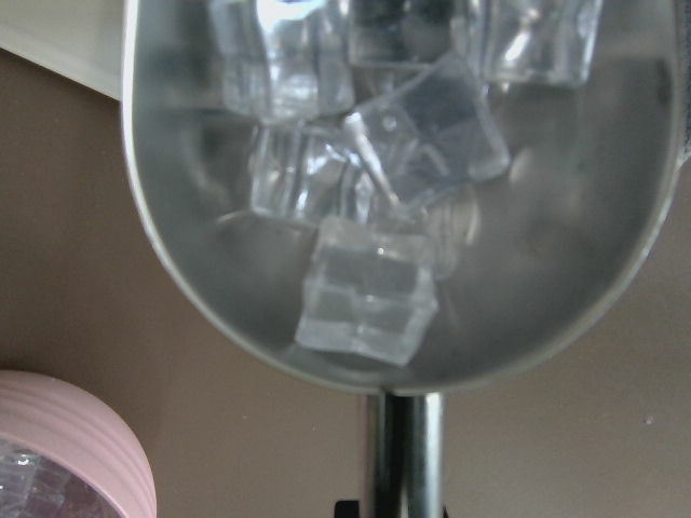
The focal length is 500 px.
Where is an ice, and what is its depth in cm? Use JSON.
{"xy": [284, 49], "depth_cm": 13.9}
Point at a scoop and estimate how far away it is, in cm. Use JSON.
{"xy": [565, 229], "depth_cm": 13.2}
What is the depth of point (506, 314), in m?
0.125
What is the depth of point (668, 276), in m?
0.324
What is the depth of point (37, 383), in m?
0.285
